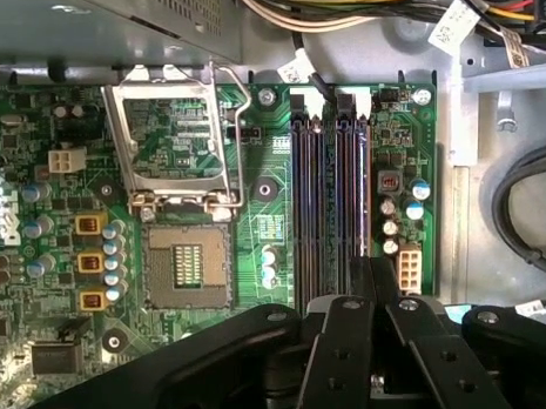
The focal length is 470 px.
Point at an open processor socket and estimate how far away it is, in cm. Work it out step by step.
Pixel: (179, 263)
Edge pixels: (147, 269), (230, 266)
Span in pixels = √((230 - 147)² + (269 - 266)²) = 83 px
Physical span ≈ 3.9 cm
Distance = focal length · physical span / span in pixels = 470 · 3.9 / 83 = 22.1 cm
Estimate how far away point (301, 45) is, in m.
0.213
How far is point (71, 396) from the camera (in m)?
0.078
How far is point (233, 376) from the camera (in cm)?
9.6
